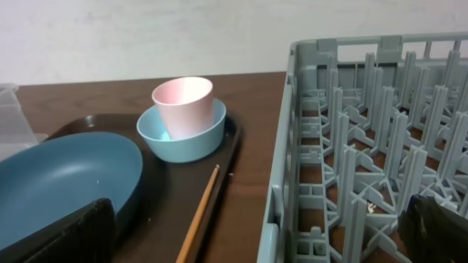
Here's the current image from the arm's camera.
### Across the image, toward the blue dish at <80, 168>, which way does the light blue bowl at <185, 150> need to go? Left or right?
left

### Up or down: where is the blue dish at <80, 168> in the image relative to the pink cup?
down

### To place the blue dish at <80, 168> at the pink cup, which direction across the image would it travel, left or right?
right

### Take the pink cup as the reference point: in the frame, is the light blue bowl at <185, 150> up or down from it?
down

